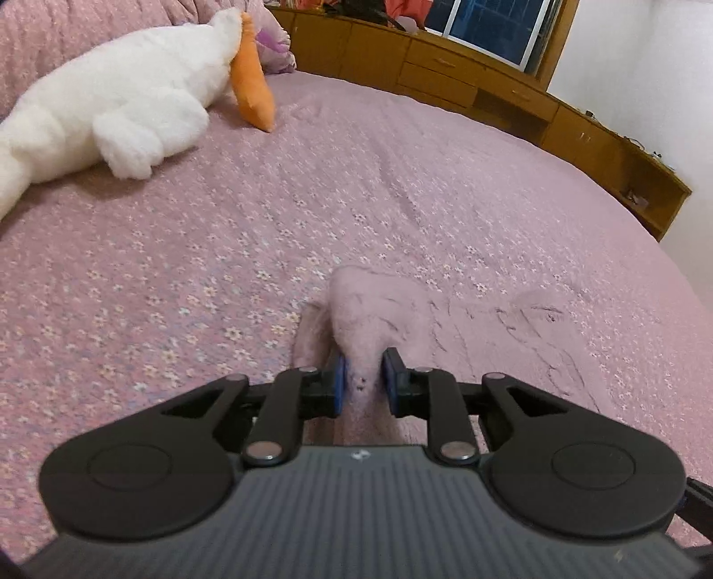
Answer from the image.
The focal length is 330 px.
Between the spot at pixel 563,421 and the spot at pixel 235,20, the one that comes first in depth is the spot at pixel 563,421.
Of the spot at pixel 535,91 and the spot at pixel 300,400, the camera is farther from the spot at pixel 535,91.
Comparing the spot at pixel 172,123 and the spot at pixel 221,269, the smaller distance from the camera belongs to the spot at pixel 221,269.
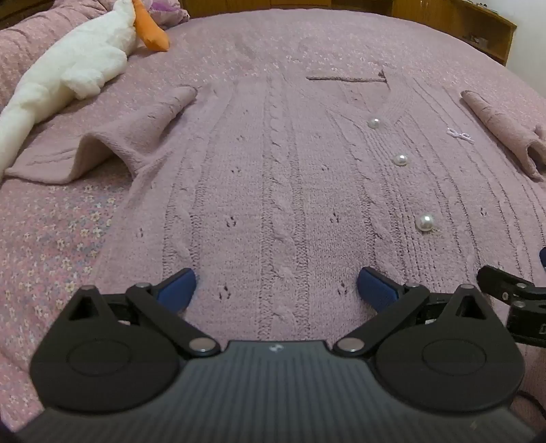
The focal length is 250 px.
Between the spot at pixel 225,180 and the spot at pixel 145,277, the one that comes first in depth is the spot at pixel 145,277.
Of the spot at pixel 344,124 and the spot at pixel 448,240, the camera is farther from the spot at pixel 344,124.
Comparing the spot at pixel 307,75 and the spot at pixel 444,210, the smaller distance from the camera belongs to the spot at pixel 444,210.
